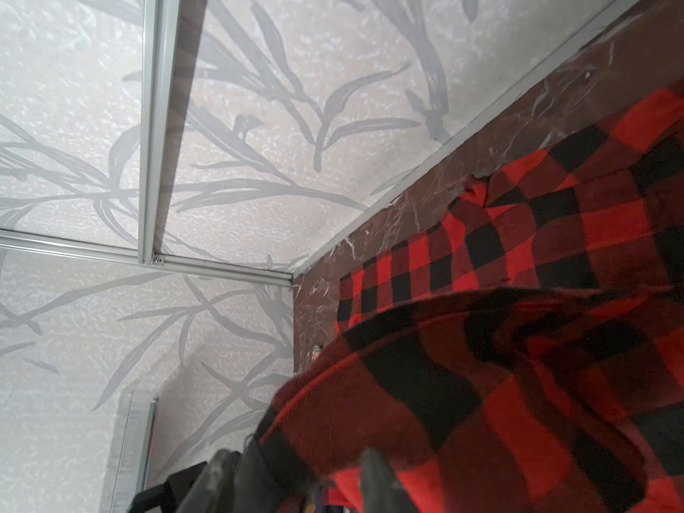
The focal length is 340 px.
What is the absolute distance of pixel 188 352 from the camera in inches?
31.33

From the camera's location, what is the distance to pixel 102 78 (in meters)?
0.381

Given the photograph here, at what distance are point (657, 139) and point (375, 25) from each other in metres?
0.261

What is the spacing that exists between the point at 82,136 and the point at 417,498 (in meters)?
0.582

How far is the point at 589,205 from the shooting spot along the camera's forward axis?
33.7 centimetres

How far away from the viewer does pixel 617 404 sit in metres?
0.290

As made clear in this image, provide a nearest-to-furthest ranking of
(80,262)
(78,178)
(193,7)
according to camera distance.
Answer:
(193,7) < (78,178) < (80,262)

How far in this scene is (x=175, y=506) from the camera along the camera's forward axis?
0.583 ft

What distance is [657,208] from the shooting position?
302mm

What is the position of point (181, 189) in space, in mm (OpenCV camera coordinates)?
(-297, -114, 586)

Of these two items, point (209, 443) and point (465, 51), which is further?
point (209, 443)

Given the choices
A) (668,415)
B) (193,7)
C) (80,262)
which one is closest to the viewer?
(668,415)

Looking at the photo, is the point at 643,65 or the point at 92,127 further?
the point at 92,127

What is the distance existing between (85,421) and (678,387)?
2.951 feet

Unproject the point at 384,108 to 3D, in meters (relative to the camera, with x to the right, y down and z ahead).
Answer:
(0.052, -0.185, 0.477)

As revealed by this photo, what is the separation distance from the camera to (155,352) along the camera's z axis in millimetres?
755

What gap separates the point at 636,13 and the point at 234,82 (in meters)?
0.392

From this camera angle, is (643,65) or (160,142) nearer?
(643,65)

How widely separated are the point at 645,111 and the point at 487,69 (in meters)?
0.176

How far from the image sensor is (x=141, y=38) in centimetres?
34.8

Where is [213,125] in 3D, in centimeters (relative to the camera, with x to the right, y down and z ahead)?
(-18.7, -17.4, 46.8)

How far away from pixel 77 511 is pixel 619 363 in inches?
35.25

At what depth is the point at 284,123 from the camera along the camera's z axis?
47.9 centimetres
